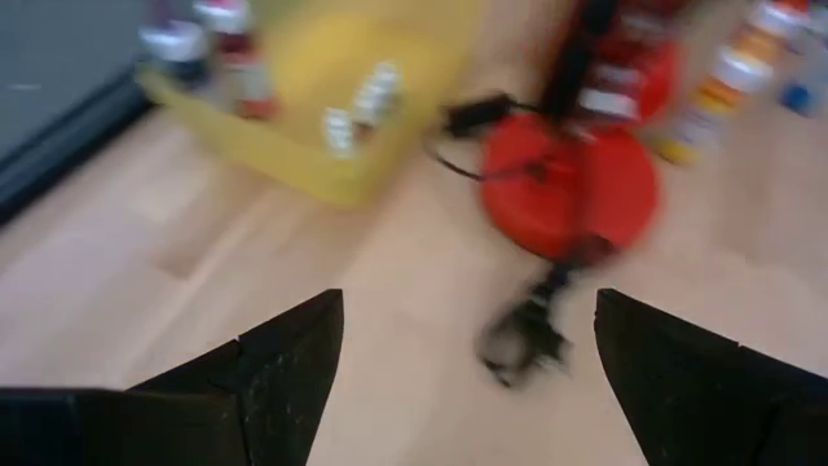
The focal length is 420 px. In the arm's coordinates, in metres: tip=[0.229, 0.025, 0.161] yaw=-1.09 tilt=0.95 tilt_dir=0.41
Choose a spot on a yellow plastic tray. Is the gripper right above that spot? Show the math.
Yellow plastic tray: pixel (329, 39)
Spot straight below the gripper: (406, 428)
Gap right in the image ~ -0.092 m
Gap up in the image ~ 0.390 m
Image right, in the arm's axes = (cos(yaw), sin(yaw)) = (cos(-1.09), sin(-1.09)) = (0.462, -0.887)
Image up, in the arm's axes = (-sin(yaw), cos(yaw)) = (0.887, 0.462)
Move = gap right * image right + gap up * image up = -0.092 * (0.462, -0.887) + 0.390 * (0.887, 0.462) = (0.303, 0.262) m
Goal = tip + move = (0.229, 0.025) + (0.303, 0.262) = (0.532, 0.287) m
Distance to move = sqrt(0.303**2 + 0.262**2) = 0.401 m
Lined up (within 0.02 m)? 0.401 >= 0.02, so no
